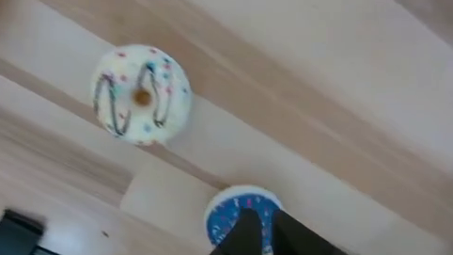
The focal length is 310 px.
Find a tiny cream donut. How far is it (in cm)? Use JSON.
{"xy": [140, 86], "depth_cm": 14.6}
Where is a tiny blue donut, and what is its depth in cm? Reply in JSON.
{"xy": [239, 198], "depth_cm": 17.2}
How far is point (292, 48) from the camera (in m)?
0.156
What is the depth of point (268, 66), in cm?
15.9
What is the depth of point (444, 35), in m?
0.156
